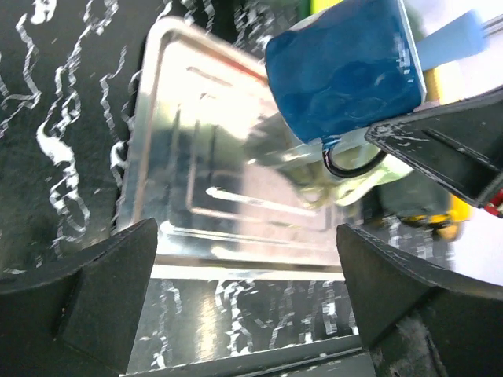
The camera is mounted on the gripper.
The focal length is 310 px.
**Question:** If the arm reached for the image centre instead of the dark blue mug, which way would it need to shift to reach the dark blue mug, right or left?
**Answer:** right

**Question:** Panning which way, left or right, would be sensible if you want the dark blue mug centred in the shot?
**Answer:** right

